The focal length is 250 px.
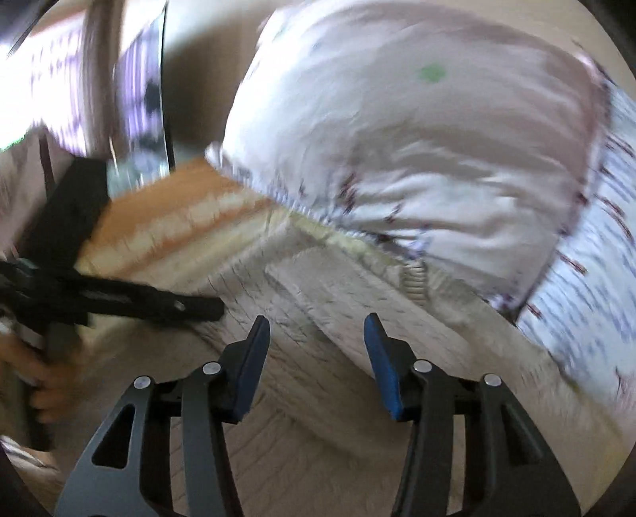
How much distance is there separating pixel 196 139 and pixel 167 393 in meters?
0.838

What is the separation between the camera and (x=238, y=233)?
0.954ft

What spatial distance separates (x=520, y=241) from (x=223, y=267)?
29.9cm

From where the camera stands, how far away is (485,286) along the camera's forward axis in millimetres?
203

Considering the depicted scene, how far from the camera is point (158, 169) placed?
66.6cm

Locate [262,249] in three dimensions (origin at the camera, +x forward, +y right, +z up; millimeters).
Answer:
(259, -59, 10)

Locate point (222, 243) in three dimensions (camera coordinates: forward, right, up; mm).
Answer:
(274, -112, 18)

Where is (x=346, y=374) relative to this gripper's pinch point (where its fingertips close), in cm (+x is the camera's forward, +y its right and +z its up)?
(3.8, 2.1, -5.0)

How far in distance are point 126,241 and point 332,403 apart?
1.059 feet

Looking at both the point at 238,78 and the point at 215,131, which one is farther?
the point at 215,131

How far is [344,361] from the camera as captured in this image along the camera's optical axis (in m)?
0.175

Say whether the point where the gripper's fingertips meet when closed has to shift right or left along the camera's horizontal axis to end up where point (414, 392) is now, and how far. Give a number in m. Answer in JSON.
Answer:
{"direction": "right", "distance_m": 0.030}

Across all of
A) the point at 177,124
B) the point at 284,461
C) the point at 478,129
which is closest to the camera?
the point at 284,461

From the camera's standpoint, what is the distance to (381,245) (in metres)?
0.277

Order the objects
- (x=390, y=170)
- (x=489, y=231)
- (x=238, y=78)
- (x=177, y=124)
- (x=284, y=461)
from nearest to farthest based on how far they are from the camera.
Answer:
(x=284, y=461) < (x=489, y=231) < (x=390, y=170) < (x=238, y=78) < (x=177, y=124)

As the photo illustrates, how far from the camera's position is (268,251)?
0.842 ft

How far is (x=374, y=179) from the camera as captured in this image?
240 mm

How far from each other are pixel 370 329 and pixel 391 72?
0.223 m

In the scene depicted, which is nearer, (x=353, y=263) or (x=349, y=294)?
(x=349, y=294)

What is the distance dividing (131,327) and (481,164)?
358mm

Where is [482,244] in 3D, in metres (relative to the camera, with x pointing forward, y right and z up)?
(0.192, 0.155, 0.013)

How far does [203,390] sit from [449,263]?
0.747ft

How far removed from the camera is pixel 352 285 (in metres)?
0.229

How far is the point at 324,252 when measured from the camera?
0.258 m

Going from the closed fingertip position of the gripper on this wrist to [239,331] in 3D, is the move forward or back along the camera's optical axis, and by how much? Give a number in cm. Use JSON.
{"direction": "forward", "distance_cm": 5.5}

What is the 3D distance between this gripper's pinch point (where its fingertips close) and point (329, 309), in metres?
0.079

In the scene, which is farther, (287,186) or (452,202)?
(287,186)
